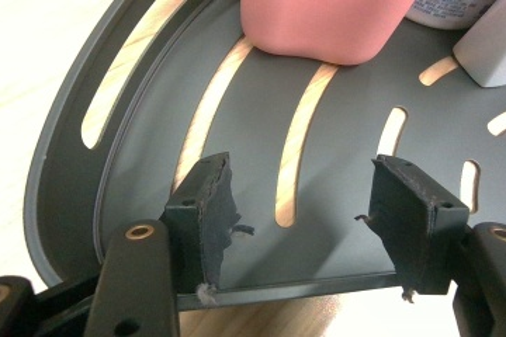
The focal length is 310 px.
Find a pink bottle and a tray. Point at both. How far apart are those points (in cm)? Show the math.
Pink bottle: at (331, 31), depth ≈ 12.5 cm
Tray: at (99, 187), depth ≈ 11.1 cm
Offset across the image ≈ 10.8 cm
Depth offset = 12.5 − 11.1 = 1.4 cm
Straight-line distance = √(offset across the image² + depth offset²) = √(10.8² + 1.4²) = 10.9 cm
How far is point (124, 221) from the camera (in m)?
0.111
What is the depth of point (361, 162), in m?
0.133
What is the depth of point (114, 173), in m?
0.116
